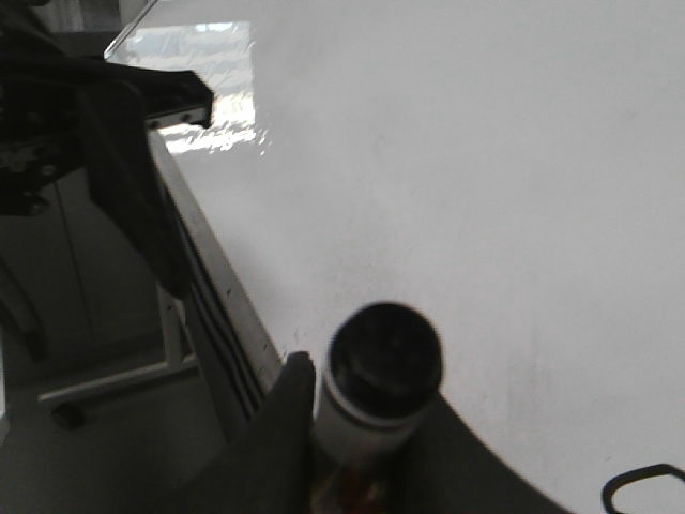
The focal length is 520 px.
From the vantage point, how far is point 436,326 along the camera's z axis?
0.943ft

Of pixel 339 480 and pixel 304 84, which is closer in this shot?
pixel 339 480

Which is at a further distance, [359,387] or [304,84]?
[304,84]

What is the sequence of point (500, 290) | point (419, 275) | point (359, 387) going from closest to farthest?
point (359, 387)
point (500, 290)
point (419, 275)

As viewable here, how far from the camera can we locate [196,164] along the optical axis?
49.1cm

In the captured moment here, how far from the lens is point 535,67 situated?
1.035ft

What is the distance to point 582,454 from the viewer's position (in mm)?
228

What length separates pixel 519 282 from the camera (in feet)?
0.892

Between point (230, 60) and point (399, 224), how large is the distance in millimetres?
307

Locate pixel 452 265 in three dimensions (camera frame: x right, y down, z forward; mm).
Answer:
(60, 11, 298)

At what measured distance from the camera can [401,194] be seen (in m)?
0.341

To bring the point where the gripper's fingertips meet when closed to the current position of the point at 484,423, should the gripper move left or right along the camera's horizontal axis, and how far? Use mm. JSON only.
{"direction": "right", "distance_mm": 66}

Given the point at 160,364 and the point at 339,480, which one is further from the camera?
the point at 160,364

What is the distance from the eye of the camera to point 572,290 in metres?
0.255

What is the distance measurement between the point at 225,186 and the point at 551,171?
27.6cm

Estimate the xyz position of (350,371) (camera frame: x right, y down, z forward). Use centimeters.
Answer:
(0.0, 1.5, 6.4)

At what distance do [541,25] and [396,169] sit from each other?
0.405 feet

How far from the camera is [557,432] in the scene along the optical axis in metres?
0.237

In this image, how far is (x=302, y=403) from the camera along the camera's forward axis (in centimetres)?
8.8

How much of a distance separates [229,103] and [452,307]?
326 mm

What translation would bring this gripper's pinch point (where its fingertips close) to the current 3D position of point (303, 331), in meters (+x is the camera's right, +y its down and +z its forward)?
(-0.029, 0.024, 0.222)

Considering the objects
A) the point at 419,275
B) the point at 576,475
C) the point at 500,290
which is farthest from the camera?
the point at 419,275

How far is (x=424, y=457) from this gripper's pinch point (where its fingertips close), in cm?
4.7

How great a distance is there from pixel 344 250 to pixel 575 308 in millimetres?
150

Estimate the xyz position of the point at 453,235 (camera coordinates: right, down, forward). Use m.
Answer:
(0.062, -0.006, 0.306)

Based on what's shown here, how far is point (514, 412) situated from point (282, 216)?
0.221m

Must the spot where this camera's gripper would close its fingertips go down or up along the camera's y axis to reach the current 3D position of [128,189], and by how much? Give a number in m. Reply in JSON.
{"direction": "up", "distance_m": 0.052}
